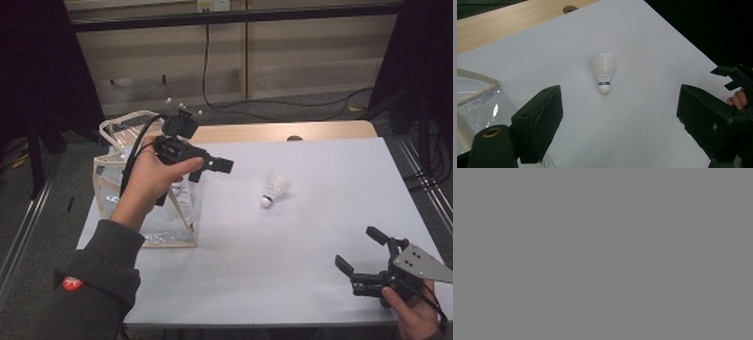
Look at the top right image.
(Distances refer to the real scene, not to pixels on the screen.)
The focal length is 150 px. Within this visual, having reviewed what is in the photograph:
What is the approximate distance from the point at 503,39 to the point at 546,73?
0.118m

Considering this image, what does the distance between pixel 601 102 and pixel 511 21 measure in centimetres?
29.3

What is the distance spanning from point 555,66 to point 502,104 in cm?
12.0

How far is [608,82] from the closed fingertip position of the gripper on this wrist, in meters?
0.206

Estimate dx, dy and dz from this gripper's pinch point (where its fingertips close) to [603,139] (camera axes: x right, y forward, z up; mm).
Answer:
(-12, 178, -99)

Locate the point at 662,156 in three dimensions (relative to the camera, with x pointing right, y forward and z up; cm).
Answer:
(11.6, 30.9, -14.9)

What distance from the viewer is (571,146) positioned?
0.271 metres

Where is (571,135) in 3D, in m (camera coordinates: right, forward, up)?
(-0.062, 0.279, -0.095)

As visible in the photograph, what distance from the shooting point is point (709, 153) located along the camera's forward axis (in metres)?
0.071

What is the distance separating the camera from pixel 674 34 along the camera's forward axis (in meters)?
0.492

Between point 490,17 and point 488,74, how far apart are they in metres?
0.164

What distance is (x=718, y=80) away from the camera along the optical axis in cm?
45.6

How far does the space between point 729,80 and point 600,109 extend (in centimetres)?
42.9

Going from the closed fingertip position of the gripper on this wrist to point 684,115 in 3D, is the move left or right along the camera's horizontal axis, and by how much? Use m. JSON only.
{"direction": "right", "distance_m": 0.037}

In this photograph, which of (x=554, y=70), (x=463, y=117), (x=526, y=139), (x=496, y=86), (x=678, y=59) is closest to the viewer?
(x=526, y=139)

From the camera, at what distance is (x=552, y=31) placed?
36.3cm

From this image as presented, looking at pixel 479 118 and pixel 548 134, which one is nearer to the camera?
pixel 548 134

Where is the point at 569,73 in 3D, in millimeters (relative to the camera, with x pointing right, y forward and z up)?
(-79, 330, 24)

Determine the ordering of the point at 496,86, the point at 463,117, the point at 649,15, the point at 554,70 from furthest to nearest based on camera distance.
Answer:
the point at 649,15 → the point at 554,70 → the point at 496,86 → the point at 463,117

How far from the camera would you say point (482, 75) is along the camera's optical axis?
0.783 ft

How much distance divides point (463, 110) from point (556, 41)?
21.4cm

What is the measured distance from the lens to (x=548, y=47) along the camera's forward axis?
343 millimetres

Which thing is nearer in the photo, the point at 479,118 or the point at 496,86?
the point at 479,118

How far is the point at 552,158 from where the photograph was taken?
0.255m

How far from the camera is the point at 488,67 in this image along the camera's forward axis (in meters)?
0.289

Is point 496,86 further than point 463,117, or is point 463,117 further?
point 496,86

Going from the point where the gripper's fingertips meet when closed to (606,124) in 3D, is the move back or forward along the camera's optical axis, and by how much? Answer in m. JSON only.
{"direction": "forward", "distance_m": 0.192}
